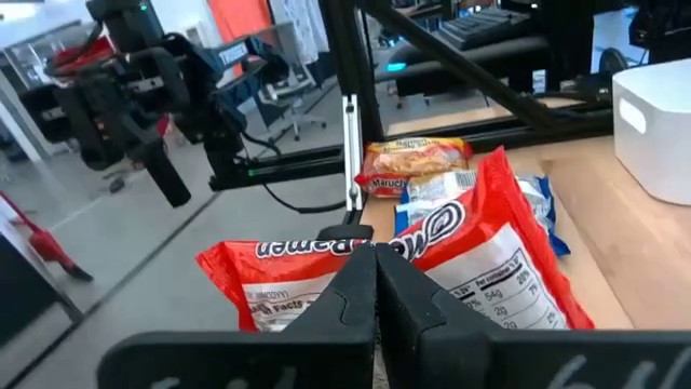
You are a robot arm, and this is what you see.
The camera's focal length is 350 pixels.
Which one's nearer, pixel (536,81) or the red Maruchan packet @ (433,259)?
red Maruchan packet @ (433,259)
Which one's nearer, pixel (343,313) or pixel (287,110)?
pixel (343,313)
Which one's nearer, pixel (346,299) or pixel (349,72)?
pixel (346,299)
